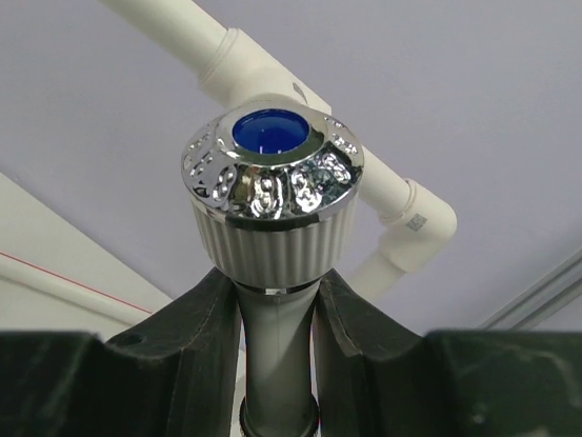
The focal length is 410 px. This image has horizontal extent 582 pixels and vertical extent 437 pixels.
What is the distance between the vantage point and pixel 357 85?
19.43 inches

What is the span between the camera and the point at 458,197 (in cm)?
53.2

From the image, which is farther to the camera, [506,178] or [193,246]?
[193,246]

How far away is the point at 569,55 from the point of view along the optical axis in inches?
18.28

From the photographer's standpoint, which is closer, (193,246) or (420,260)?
(420,260)

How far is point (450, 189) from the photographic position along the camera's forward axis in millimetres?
529

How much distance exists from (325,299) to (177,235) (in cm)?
51.7

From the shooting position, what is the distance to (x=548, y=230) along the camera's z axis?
53.7 centimetres

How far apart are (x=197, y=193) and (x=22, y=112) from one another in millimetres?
591

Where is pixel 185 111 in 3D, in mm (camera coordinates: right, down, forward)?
(-135, -137, 523)

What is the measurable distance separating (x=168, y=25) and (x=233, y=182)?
145 mm

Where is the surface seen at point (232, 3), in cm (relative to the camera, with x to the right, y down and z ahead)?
(-6.8, -24.9, 47.3)

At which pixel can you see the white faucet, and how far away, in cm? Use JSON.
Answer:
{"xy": [272, 175], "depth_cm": 7.8}

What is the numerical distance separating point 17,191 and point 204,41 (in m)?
0.51

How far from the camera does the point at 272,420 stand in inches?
4.94

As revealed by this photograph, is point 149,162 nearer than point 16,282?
No

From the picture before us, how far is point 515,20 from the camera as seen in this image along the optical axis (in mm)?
456

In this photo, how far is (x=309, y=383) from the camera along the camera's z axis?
12.6 cm
